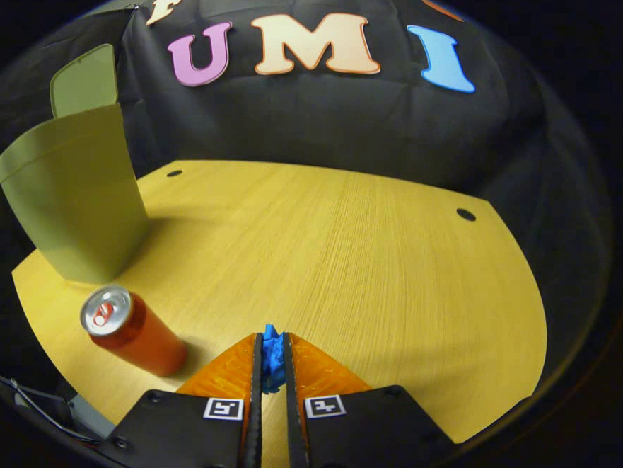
desktop visible? Yes
Measure the straight-line distance from the bin at (73, 192) to pixel (368, 318). No need to be exact. Use a full sentence. (Use 'can't see it' if it's out of view.) From the bin at (73, 192) to pixel (368, 318) it is 381mm.
Point to the red pop can, then give the depth in mm. (Use 'can't see it' if it's out of view.) (133, 331), 113mm
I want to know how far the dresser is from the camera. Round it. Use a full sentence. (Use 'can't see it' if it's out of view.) can't see it
Could you tell me how far apart pixel (253, 305) and pixel (303, 111) really are? No need to be exact. Use a full sentence. The segment joining pixel (253, 305) and pixel (303, 111) has a length of 584mm.
